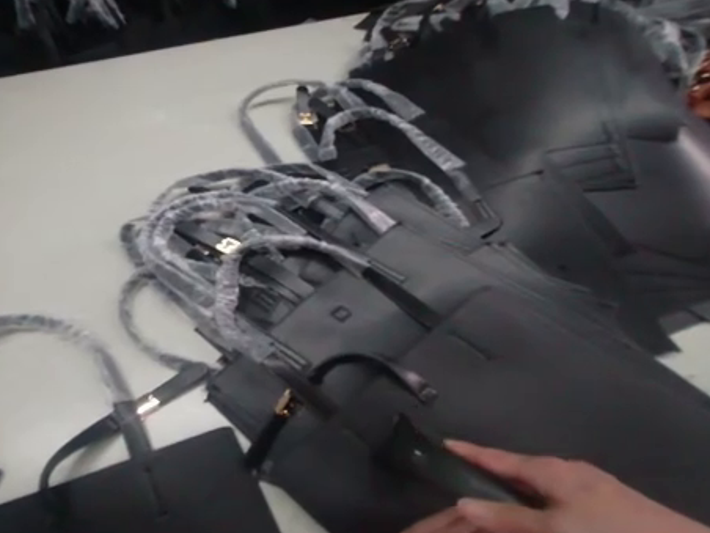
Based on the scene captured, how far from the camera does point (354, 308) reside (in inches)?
21.28

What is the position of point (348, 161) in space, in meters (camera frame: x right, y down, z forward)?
(-0.013, -0.201, 0.709)

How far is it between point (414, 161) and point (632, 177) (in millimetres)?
239

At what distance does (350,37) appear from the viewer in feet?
2.99

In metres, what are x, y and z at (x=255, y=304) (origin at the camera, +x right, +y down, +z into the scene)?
(-0.116, 0.058, 0.560)

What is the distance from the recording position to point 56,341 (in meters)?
0.51

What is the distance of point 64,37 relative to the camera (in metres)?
0.90

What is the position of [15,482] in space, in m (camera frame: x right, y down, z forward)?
(-0.300, 0.257, 0.414)

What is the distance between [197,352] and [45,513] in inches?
8.61

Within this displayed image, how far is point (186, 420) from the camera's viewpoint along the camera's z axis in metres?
0.48

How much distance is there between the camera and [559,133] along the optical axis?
0.65 m

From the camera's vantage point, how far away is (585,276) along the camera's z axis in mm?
596

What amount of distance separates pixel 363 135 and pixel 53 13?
30.25 inches

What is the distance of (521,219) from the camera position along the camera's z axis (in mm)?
626

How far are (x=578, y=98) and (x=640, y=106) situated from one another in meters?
0.07

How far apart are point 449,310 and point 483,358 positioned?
0.215ft

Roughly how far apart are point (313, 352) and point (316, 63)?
0.67 m

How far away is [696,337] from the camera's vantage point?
596 mm
